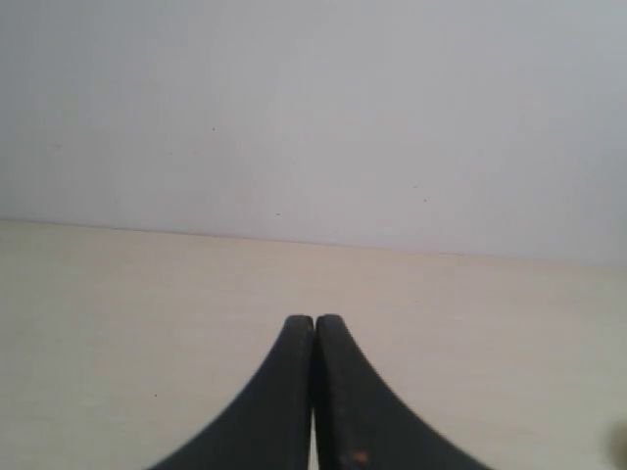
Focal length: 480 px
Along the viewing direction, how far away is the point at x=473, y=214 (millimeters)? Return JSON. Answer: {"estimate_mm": 684}
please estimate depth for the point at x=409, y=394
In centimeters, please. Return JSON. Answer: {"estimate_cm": 43.2}
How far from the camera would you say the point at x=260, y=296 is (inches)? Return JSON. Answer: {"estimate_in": 22.5}
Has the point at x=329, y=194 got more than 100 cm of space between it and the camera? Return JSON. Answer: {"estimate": false}
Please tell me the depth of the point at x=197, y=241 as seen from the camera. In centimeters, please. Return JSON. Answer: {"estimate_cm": 70.6}
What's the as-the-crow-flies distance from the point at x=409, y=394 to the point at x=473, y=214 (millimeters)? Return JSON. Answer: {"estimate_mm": 331}
